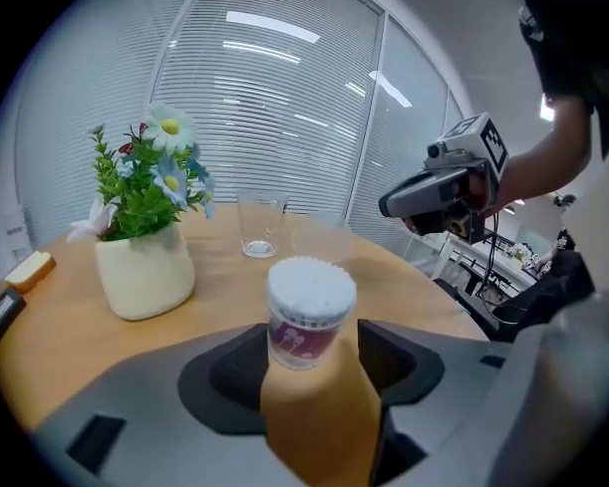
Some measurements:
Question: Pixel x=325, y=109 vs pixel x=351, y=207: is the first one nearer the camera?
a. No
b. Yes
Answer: b

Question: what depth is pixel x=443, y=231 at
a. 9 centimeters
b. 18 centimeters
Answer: b

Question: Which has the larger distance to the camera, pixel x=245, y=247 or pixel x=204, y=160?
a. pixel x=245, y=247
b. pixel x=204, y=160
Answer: b

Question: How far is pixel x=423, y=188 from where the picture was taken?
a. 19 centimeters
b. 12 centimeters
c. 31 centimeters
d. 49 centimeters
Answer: b

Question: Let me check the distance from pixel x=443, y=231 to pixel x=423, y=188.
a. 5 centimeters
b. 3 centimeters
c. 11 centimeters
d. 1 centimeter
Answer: c

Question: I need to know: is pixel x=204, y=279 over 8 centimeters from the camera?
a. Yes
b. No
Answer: a

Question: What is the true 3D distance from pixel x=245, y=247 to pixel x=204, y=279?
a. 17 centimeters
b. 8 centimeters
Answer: b

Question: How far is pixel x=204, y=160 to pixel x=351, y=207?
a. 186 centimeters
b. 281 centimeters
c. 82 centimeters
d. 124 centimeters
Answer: c

